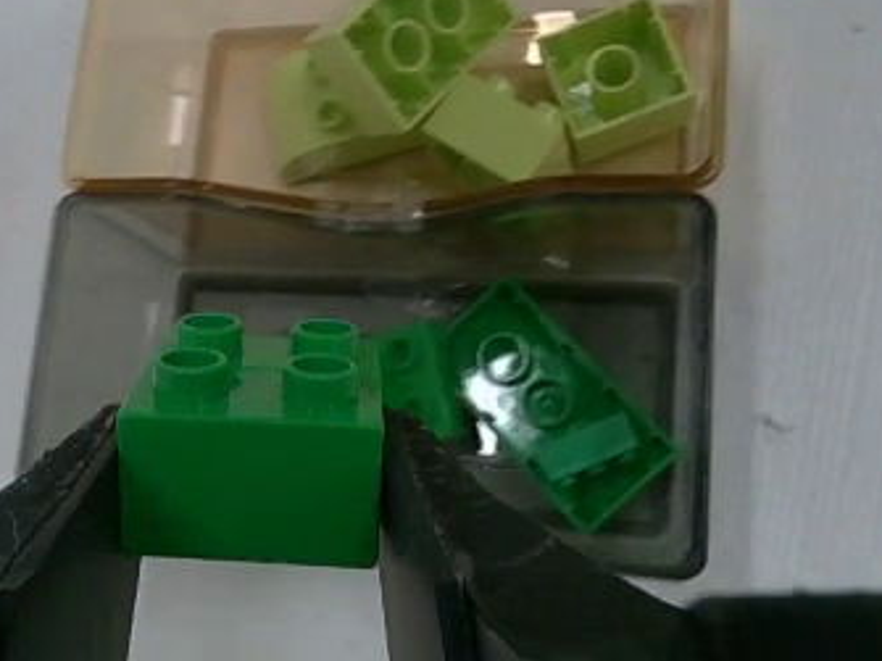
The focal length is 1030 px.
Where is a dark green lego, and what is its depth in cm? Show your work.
Position in the image: (248, 435)
Opposite edges: (116, 433), (379, 445)
Span in pixels = √((379 - 116)² + (445 - 433)²) = 263 px
Actual span ≈ 3.2 cm
Depth = focal length · actual span / span in pixels = 1030 · 3.2 / 263 = 12.5 cm
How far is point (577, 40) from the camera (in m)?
0.27
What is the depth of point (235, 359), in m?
0.14
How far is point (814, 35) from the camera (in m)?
0.27
